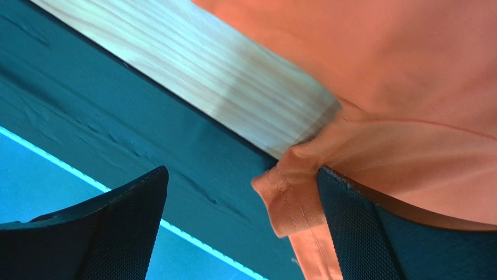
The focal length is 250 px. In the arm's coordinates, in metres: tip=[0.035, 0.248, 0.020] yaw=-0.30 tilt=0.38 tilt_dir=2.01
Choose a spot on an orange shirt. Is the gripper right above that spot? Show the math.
Orange shirt: pixel (292, 195)
Going straight down, the gripper lands at: (248, 158)
Error right in the picture: about 0.030 m
Error up in the picture: about -0.018 m
Picture right, in the arm's axes = (cos(yaw), sin(yaw)) = (cos(-0.30), sin(-0.30)) = (0.955, -0.296)
Picture up, in the arm's axes = (-sin(yaw), cos(yaw)) = (0.296, 0.955)
Move = error right * picture right + error up * picture up = 0.030 * (0.955, -0.296) + (-0.018) * (0.296, 0.955) = (0.023, -0.026) m
Goal = tip + move = (0.035, 0.248) + (0.023, -0.026) = (0.058, 0.222) m
Length of the move = sqrt(0.023^2 + (-0.026)^2) = 0.035 m
Lined up (within 0.02 m)? 0.035 >= 0.02, so no
